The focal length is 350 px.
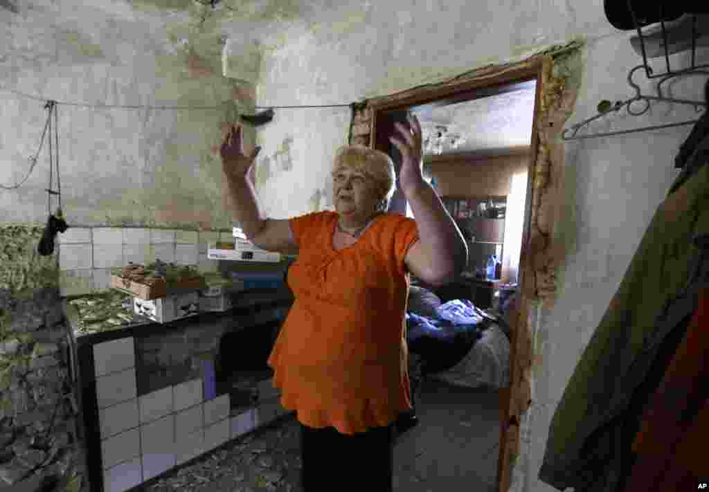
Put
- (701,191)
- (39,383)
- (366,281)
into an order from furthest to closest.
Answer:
(39,383), (366,281), (701,191)

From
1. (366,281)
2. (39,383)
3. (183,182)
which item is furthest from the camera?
(183,182)

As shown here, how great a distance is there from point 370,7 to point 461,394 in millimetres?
2428

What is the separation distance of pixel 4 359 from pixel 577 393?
2.25 meters

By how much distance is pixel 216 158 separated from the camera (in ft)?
7.30

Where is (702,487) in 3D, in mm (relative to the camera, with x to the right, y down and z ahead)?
(416, 289, 416)

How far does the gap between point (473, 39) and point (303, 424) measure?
1.44 m

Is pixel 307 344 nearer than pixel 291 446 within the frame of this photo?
Yes

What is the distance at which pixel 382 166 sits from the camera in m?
0.97

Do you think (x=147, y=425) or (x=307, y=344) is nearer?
(x=307, y=344)

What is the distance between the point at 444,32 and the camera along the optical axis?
4.47ft

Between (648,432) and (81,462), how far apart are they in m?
1.99

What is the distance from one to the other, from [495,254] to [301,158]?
130 inches

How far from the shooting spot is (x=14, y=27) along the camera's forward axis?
1.54 meters

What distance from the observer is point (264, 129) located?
2.29m

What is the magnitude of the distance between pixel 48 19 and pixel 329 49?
1312 mm

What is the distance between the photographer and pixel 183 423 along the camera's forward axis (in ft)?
5.01

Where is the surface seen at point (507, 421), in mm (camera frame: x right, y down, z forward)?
(534, 612, 1215)

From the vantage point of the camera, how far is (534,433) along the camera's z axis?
45.4 inches

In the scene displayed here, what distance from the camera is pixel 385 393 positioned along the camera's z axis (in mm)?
920

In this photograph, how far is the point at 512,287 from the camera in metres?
4.01

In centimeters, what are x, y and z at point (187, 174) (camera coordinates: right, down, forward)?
(-102, -44, 213)

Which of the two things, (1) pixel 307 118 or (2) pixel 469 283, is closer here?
(1) pixel 307 118
